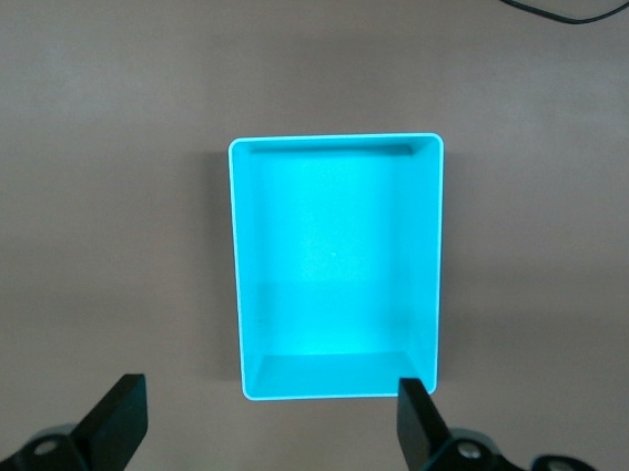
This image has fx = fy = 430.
Need depth of the surface at (40, 19) from the camera. Reply in plain English. It's about 541 mm away.
Need depth of the turquoise bin at (335, 262) from the camera. Reply in plain English. It's about 606 mm away.
Need depth of the surface at (253, 31) from the camera. Reply in plain English. It's about 551 mm away.
Need depth of the surface at (404, 47) from the camera. Reply in plain English. It's about 560 mm away.
Need depth of the surface at (159, 253) from the camera. Reply in plain English. It's about 599 mm away.
Need depth of the surface at (193, 327) from the camera. Reply in plain English. It's about 620 mm away.
What is the distance between the camera and the surface at (92, 385)? Reply in plain English. About 632 mm from the camera.
Find the real distance, not the image one, between the turquoise bin at (335, 262) and the surface at (193, 327). Reply in plain English. It comes to 227 mm.
